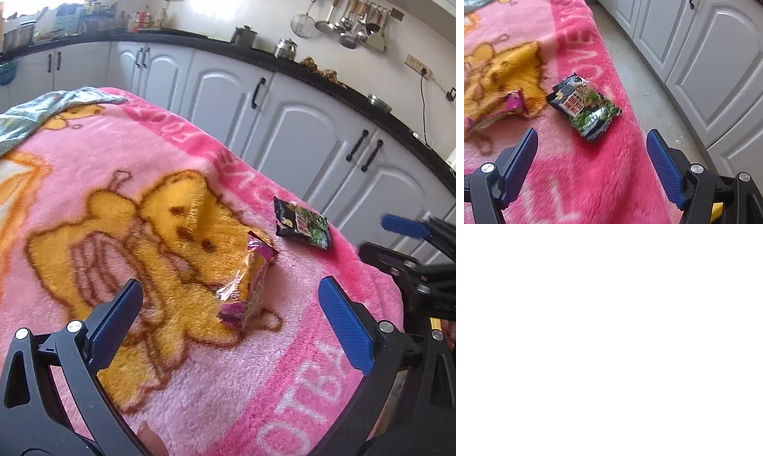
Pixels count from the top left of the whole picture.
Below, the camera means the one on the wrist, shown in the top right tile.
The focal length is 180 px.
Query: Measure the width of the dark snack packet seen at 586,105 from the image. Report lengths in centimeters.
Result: My estimate is 5 centimeters.
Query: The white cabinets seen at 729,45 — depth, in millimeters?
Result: Looks like 470 millimeters.
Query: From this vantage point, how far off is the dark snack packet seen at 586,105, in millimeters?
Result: It's 198 millimeters away.
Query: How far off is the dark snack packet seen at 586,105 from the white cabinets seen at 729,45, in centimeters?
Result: Best guess: 56 centimeters.
